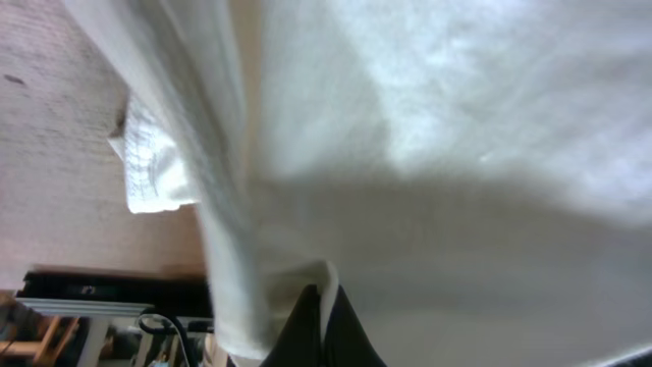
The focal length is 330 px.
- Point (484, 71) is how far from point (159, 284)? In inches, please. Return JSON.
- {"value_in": 11.9}
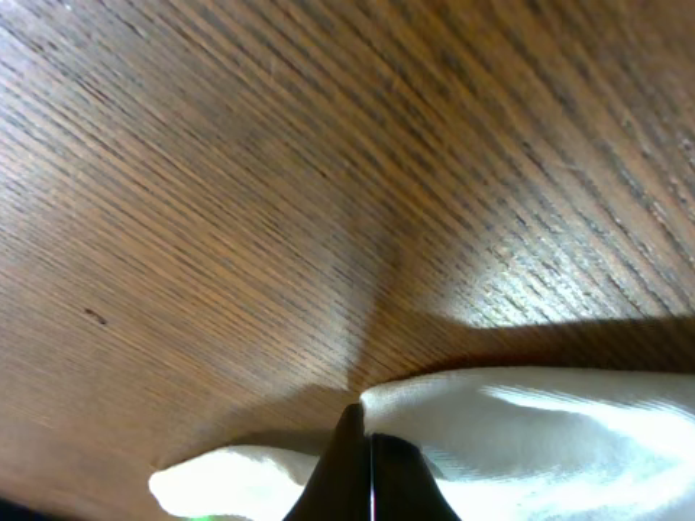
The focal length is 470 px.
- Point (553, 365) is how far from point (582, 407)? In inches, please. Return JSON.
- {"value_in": 0.3}
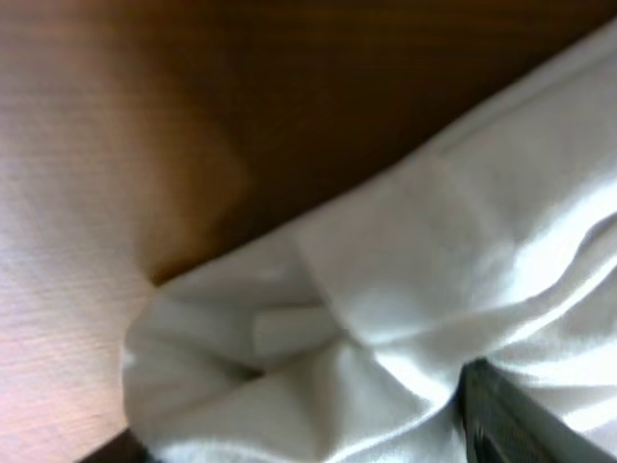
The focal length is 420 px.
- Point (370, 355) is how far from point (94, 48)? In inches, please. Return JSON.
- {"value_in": 2.6}
